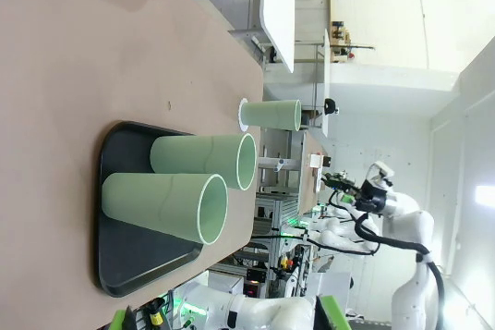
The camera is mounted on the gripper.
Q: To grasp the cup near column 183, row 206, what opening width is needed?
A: 7.1 cm
